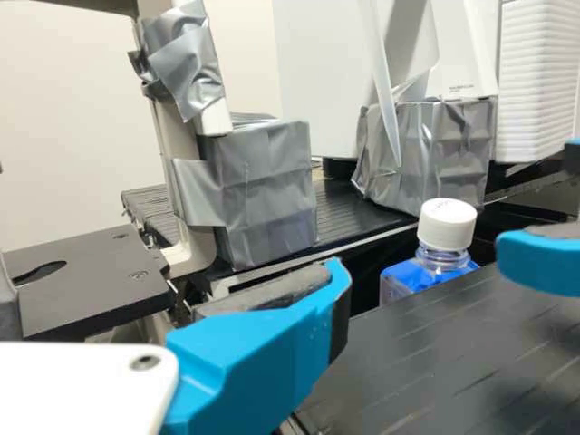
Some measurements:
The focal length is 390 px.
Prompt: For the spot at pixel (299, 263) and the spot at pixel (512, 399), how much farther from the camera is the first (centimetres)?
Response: 18cm.

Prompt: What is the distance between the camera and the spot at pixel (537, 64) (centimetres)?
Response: 40cm.

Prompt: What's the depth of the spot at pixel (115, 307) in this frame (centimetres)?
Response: 24cm.

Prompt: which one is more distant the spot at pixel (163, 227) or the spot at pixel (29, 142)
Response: The spot at pixel (29, 142).

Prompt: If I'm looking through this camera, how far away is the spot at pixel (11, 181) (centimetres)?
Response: 80cm.

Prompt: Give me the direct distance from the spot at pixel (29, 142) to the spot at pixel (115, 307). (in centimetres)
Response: 72cm.

